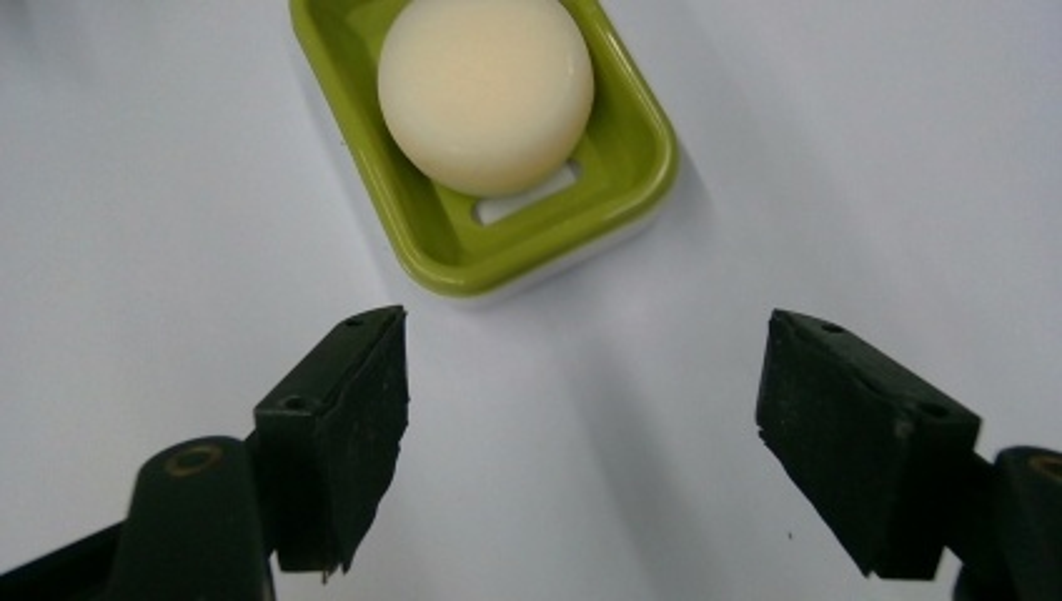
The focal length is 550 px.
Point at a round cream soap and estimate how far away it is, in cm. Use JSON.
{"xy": [484, 58], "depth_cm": 16.0}
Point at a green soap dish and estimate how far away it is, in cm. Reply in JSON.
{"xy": [427, 221], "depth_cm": 17.9}
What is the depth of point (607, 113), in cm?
18.5
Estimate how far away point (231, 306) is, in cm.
20.1
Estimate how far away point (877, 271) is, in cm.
19.2
